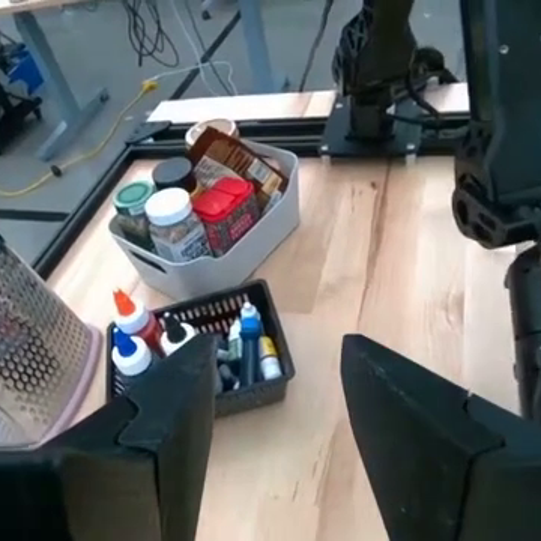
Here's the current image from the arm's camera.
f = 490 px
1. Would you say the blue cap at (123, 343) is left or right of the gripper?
Pretty sure it's left.
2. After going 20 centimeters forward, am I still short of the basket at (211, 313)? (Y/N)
Y
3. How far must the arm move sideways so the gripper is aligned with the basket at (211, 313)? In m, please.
About 0.036 meters to the left.
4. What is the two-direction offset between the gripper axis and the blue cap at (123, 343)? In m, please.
You'd move 0.097 meters to the left and 0.120 meters down.
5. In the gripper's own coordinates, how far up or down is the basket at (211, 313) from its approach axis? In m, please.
In the gripper's own frame, the vertical correction needed to align with the basket at (211, 313) is 0.139 meters down.
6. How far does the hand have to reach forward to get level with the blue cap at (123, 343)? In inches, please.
It's 9.2 inches.
